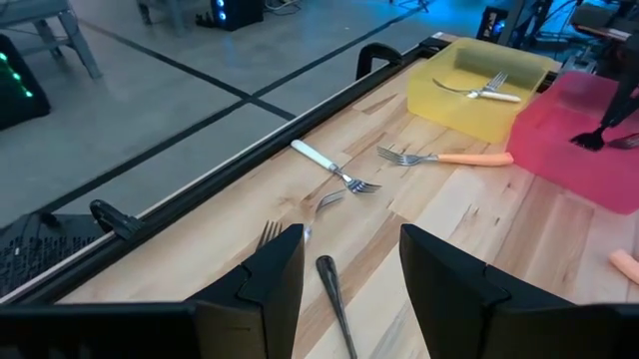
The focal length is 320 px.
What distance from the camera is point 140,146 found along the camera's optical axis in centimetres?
181.4

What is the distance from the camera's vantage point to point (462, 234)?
38.7 centimetres

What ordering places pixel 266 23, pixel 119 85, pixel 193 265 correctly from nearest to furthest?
1. pixel 193 265
2. pixel 119 85
3. pixel 266 23

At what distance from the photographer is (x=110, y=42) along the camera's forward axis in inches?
112.43

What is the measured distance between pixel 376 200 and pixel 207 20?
130.73 inches

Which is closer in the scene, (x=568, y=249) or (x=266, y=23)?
(x=568, y=249)

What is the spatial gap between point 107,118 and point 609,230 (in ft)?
7.90

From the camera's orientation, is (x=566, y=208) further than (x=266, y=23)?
No

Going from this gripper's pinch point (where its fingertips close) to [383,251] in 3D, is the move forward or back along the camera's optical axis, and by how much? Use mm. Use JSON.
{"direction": "forward", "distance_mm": 260}

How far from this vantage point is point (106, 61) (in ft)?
8.47

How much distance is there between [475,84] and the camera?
0.65 meters

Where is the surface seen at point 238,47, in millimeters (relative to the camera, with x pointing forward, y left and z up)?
(2789, 734, 1173)

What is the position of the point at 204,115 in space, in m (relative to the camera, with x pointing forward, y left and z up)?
(2.040, 0.751, 0.427)

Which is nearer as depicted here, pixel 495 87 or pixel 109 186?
pixel 495 87

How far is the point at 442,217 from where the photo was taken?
16.00 inches

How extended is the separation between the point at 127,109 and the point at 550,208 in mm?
2348

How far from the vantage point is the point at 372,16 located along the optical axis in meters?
3.37

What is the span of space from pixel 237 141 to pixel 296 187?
1.49m

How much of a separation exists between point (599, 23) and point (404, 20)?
334.7 centimetres

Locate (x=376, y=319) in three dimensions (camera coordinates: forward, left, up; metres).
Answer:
(0.313, -0.053, -0.133)

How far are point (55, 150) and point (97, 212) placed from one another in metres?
1.91

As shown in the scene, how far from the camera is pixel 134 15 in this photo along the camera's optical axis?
3334 millimetres

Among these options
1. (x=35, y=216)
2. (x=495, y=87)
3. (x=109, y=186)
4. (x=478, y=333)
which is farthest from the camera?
(x=109, y=186)

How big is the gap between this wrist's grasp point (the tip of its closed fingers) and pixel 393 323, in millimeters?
239

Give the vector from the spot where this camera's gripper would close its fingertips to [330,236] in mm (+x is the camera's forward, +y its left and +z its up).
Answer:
(275, 0, -45)

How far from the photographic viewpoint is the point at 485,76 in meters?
0.68

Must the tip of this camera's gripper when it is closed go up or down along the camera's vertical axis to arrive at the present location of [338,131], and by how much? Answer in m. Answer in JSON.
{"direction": "up", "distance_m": 0.105}
